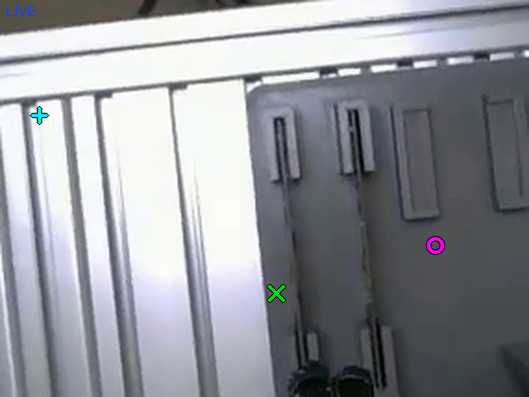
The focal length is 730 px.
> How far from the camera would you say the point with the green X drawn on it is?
14.6 in
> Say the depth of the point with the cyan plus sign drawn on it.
15.0 in
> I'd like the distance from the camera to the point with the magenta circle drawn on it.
14.4 in
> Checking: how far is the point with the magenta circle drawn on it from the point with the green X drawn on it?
3.3 in
